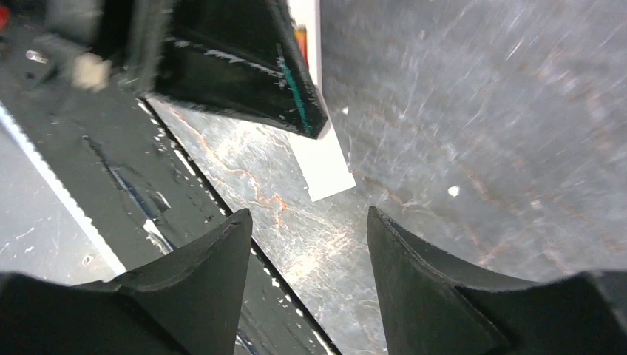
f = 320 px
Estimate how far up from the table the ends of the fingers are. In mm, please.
about 100 mm
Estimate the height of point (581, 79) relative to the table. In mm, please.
about 0 mm
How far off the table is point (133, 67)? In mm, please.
about 142 mm
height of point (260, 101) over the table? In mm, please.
about 104 mm
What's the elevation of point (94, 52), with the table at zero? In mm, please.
about 160 mm
